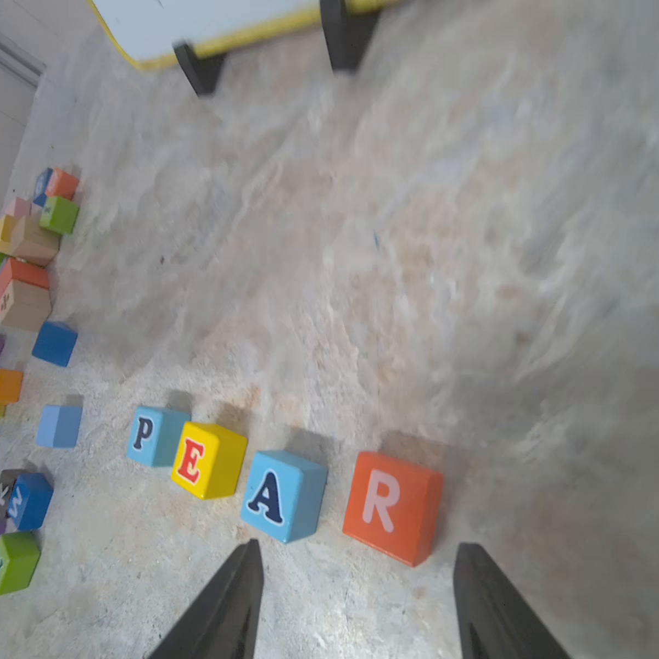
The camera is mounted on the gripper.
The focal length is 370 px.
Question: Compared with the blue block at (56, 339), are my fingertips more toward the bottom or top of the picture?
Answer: bottom

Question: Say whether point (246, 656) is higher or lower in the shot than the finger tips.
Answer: lower

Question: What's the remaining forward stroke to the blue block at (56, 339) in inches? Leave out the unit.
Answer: 8.8

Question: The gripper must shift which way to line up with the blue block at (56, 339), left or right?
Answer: left

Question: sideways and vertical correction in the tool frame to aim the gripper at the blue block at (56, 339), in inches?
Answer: left by 10.3, down by 1.8

